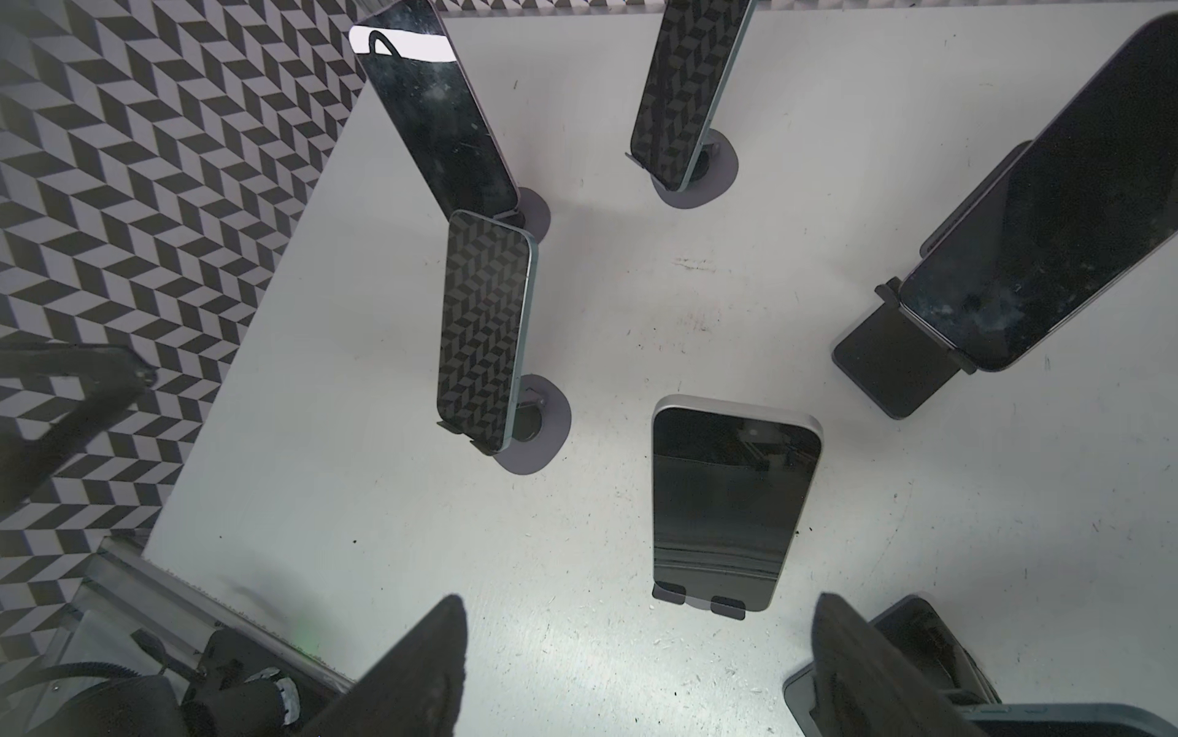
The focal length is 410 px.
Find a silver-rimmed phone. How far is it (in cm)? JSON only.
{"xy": [734, 503], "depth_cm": 19.3}
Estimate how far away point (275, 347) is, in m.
0.49
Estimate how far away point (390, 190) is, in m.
0.51
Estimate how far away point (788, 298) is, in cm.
35.4
